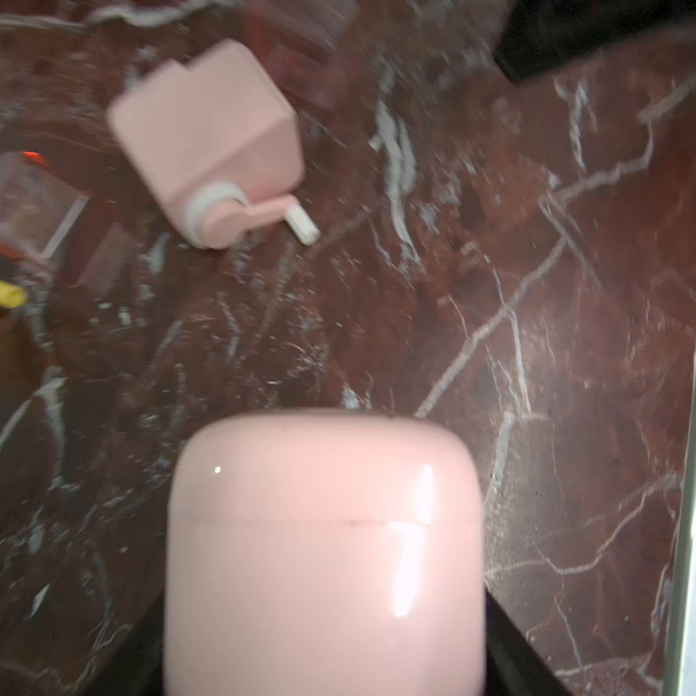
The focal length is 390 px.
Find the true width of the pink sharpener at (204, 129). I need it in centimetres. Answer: 7.7
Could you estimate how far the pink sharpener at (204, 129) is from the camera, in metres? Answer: 0.188
